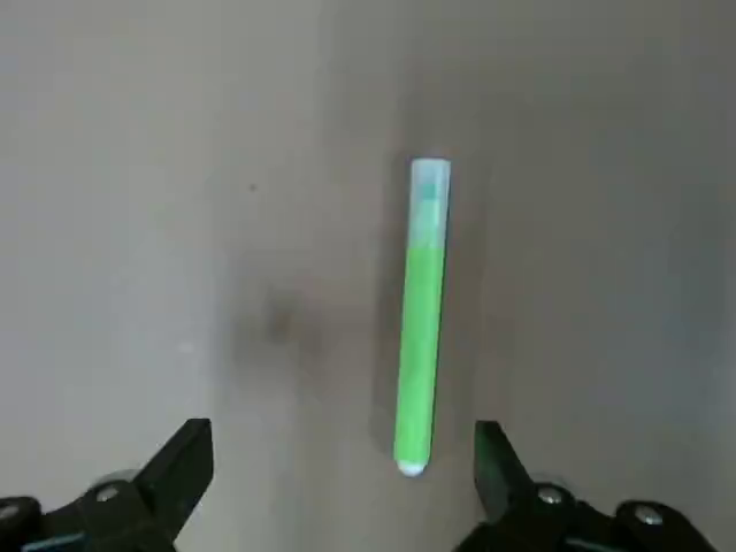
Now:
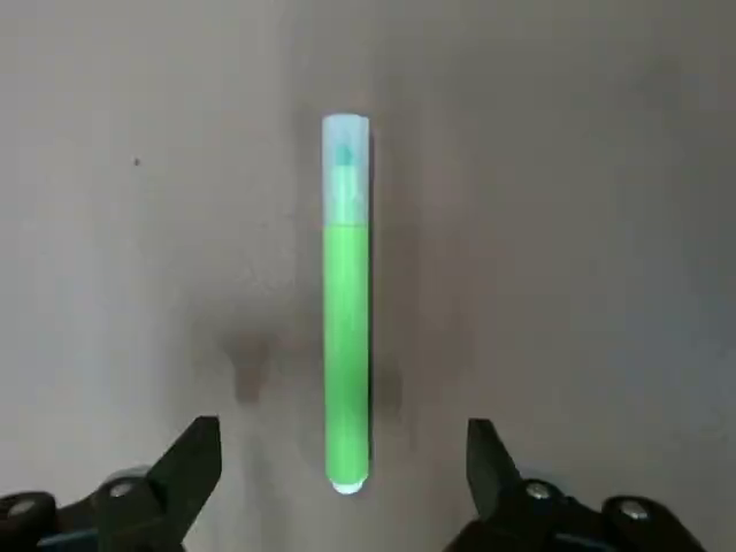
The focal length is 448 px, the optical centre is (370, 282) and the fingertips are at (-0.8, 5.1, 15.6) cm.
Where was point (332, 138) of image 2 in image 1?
[420, 178]
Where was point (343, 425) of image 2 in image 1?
[410, 412]
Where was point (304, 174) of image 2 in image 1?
[393, 203]
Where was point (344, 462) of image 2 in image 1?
[410, 445]
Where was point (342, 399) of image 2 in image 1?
[411, 391]
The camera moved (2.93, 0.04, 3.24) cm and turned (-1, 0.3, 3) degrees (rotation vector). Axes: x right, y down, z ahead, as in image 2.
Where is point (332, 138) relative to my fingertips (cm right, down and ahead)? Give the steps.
In image 1: (420, 178)
Lens distortion: small
With the camera's turn undone = (420, 178) rotated by (1, -0.3, -3) degrees = (412, 167)
Disparity in x = 412 - 332 = 80 px
Pixels from centre = 412 - 370 = 42 px
Depth = (focal length * move right - pixels from centre * move ahead) / disparity = (448 * 2.93 - 42 * 3.24) / 80 = (1312.64 - 136.08) / 80 = 1176.56 / 80 = 14.7 cm
Right of the camera = (x - centre x) * depth / focal length = (332 - 370) * 14.7 / 448 = -1.2 cm
Down from the camera = (y - centre y) * depth / focal length = (138 - 282) * 14.7 / 448 = -4.7 cm
Offset = (right, down, depth) - fingertips = (-1.2, -4.7, 14.7) - (-0.8, 5.1, 15.6) = (-0.4, -9.8, -0.9) cm
Is that point where the fingertips would close? no
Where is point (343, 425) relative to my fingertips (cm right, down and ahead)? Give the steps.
In image 1: (410, 412)
Lens distortion: small
With the camera's turn undone = (410, 412) rotated by (1, -0.3, -3) degrees = (414, 401)
Disparity in x = 414 - 343 = 71 px
Pixels from centre = 414 - 370 = 44 px
Depth = (focal length * move right - pixels from centre * move ahead) / disparity = (448 * 2.93 - 44 * 3.24) / 71 = (1312.64 - 142.56) / 71 = 1170.08 / 71 = 16.5 cm
Right of the camera = (x - centre x) * depth / focal length = (343 - 370) * 16.5 / 448 = -1.0 cm
Down from the camera = (y - centre y) * depth / focal length = (425 - 282) * 16.5 / 448 = 5.3 cm
Offset = (right, down, depth) - fingertips = (-1.0, 5.3, 16.5) - (-0.8, 5.1, 15.6) = (-0.2, 0.2, 0.9) cm
Is that point where the fingertips would close? maybe
